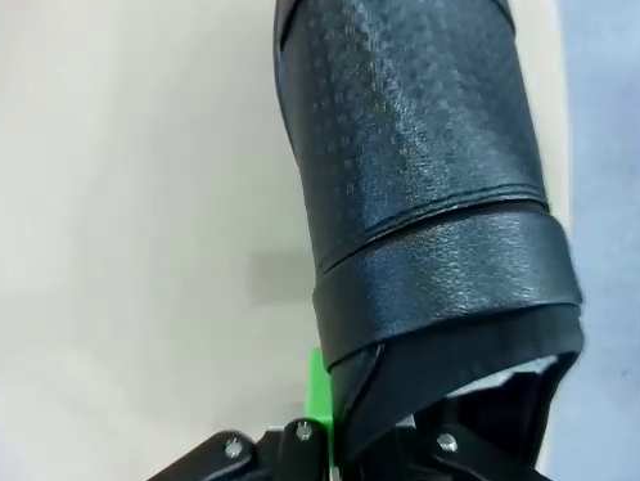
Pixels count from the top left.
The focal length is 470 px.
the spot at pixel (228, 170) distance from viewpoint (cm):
21.9
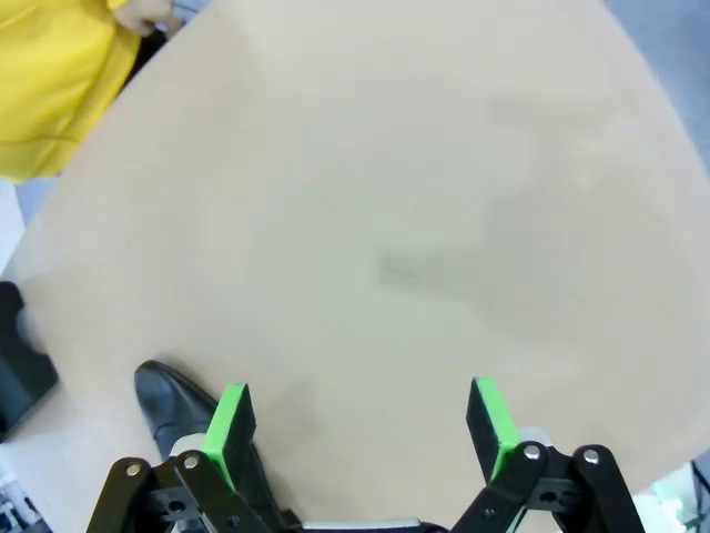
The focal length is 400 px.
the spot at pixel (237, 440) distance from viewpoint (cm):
11.7
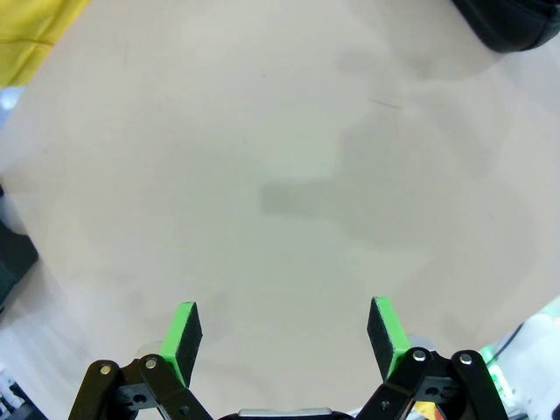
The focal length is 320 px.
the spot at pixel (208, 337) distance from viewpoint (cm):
34.8
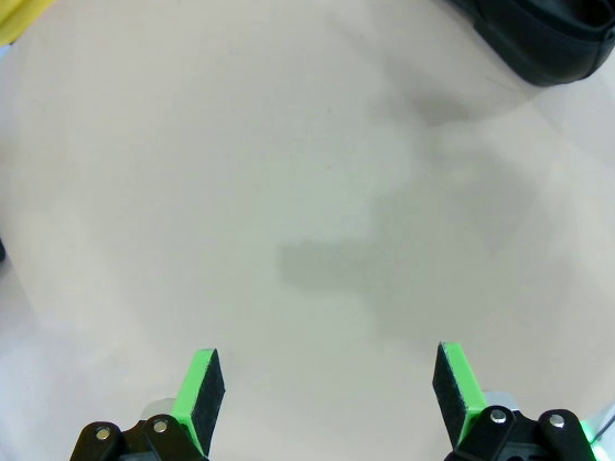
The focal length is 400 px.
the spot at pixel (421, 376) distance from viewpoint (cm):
28.9
